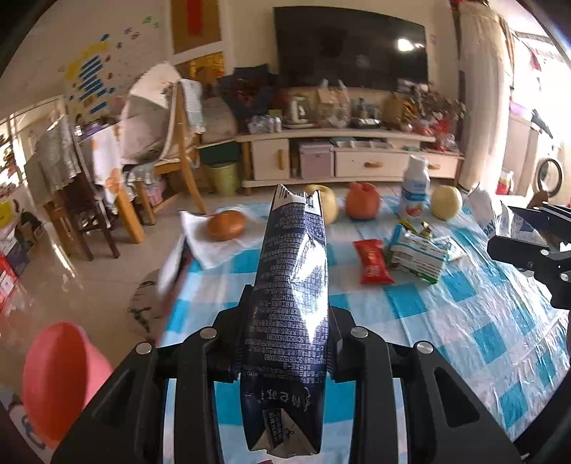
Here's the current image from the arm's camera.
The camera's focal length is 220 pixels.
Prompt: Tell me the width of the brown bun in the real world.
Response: I'd estimate 77 millimeters.

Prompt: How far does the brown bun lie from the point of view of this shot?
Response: Close to 394 millimeters.

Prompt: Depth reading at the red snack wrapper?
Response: I'd estimate 310 millimeters.

